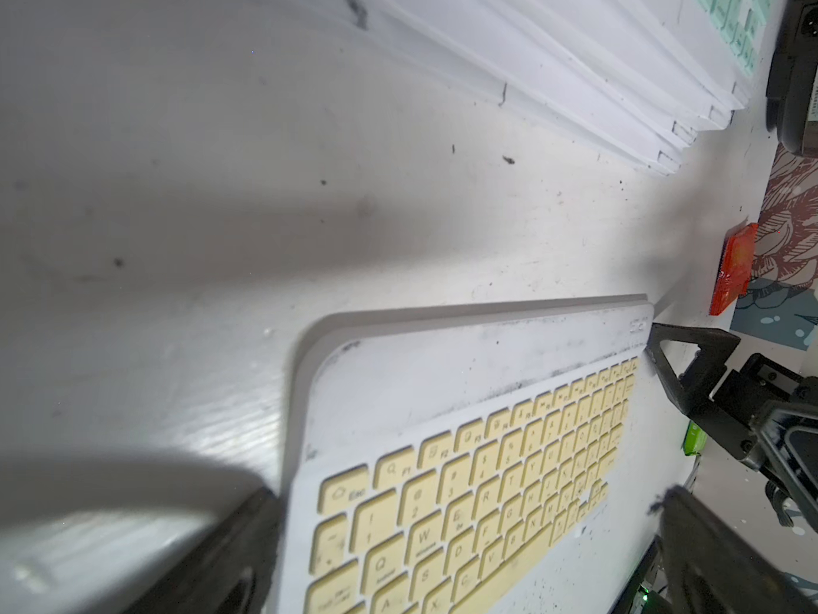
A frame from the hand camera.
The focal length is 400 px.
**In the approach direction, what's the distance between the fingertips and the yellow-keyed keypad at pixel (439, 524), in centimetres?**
2.6 cm along the approach axis.

